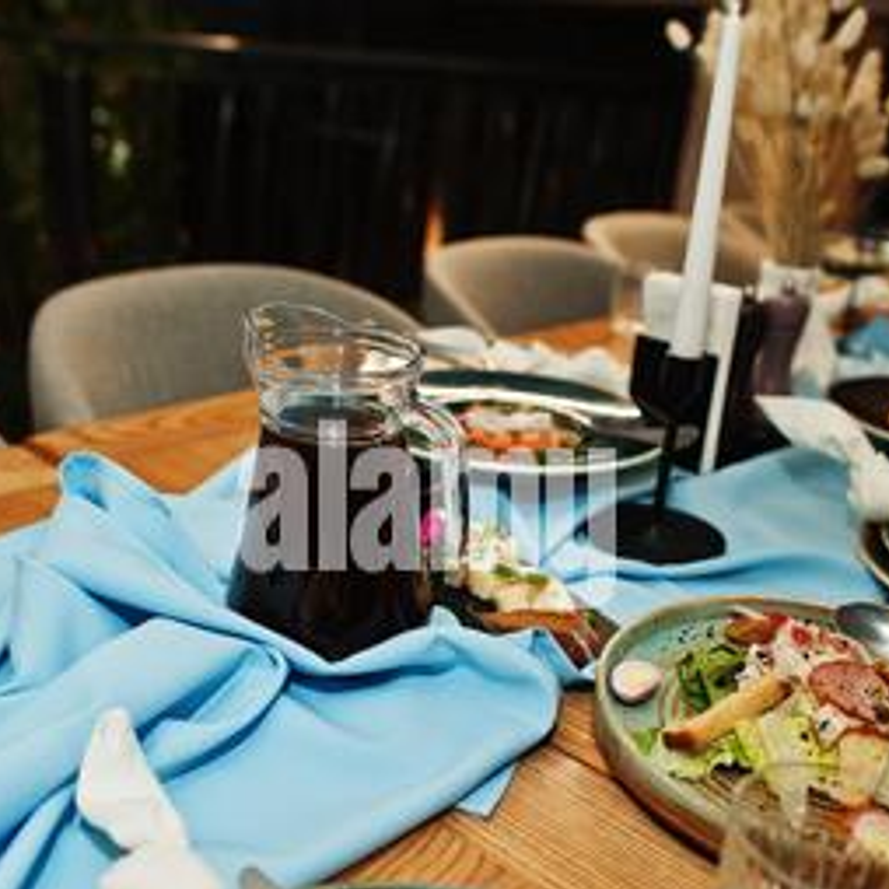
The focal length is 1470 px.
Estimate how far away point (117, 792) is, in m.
0.712
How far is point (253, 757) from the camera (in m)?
0.780
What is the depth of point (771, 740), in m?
0.773
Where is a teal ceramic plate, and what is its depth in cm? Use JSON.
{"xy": [712, 792], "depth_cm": 74.8}
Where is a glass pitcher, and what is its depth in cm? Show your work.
Position in the image: (344, 484)
Opposite edges: (334, 316), (351, 652)
Apparent size = sqrt((351 - 334)^2 + (652 - 316)^2) = 336 px
Real size ≈ 19.0 cm
Depth = focal length * real size / apparent size = 1470 * 19.0 / 336 = 83.1 cm
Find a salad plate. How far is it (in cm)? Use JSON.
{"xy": [852, 736], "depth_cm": 76.8}
